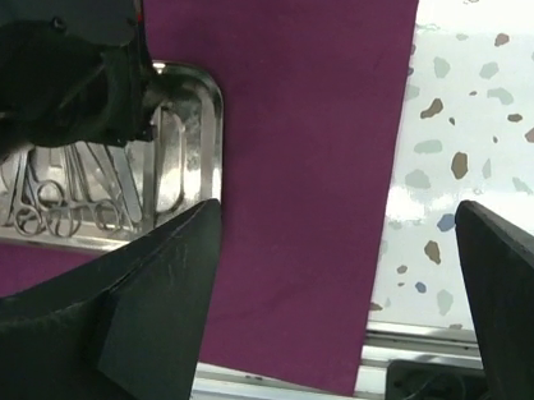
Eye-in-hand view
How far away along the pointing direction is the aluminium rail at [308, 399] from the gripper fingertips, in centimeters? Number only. 2.8
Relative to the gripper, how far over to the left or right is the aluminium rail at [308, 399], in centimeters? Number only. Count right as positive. -2.7
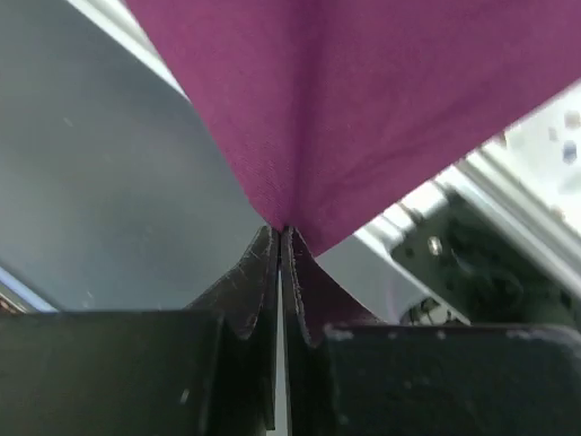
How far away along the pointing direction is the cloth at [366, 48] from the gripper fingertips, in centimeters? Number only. 12.6
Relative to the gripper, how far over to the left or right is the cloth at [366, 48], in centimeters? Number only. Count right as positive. 4.5
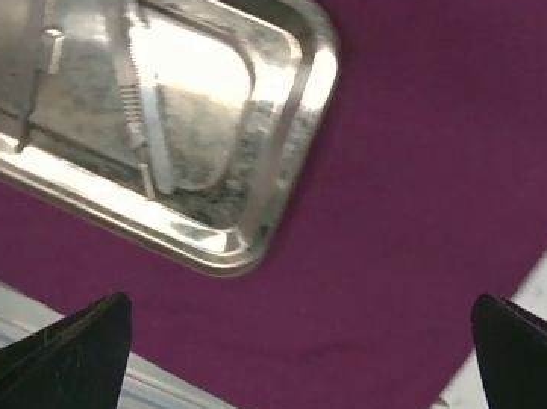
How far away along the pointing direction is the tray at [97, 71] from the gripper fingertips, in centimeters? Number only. 18.8
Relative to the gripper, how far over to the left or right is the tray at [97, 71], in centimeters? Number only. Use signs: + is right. -11.1
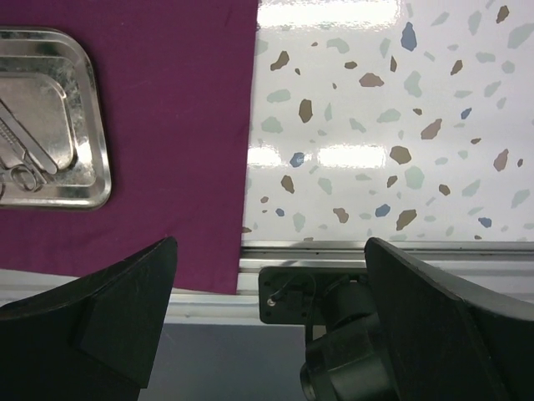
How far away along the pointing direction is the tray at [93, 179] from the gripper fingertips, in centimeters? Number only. 14.5
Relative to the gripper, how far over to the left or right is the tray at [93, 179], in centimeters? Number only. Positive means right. -17.8
